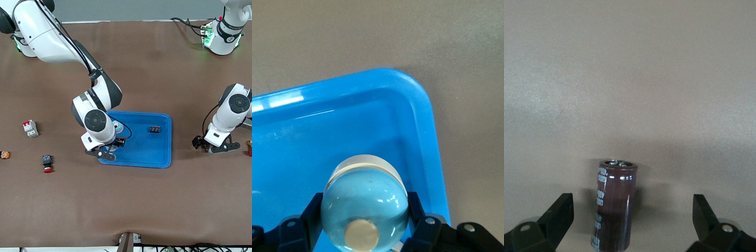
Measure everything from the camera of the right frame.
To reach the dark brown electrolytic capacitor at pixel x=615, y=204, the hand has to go left.
